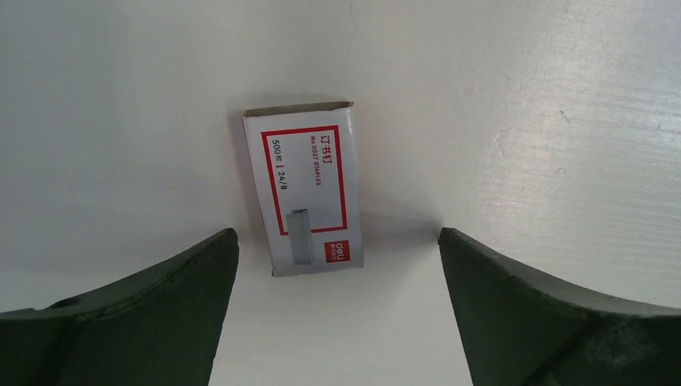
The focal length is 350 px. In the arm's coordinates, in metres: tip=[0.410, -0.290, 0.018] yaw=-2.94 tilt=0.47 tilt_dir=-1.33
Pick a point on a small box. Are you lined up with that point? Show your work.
Small box: at (299, 136)
Spot straight below the gripper: (338, 236)
Gap right in the picture ≈ -0.013 m
Gap up in the picture ≈ 0.047 m
Picture right, in the arm's axes = (cos(yaw), sin(yaw)) = (cos(-2.94), sin(-2.94)) = (-0.980, -0.200)
Picture up, in the arm's axes = (-sin(yaw), cos(yaw)) = (0.200, -0.980)
Move = gap right × picture right + gap up × picture up = -0.013 × (-0.980, -0.200) + 0.047 × (0.200, -0.980) = (0.022, -0.043) m
New position = tip + move = (0.410, -0.290) + (0.022, -0.043) = (0.432, -0.333) m
Distance to move = √(0.022² + (-0.043)²) = 0.048 m
Lined up (within 0.02 m)? 0.048 ≥ 0.02, so no
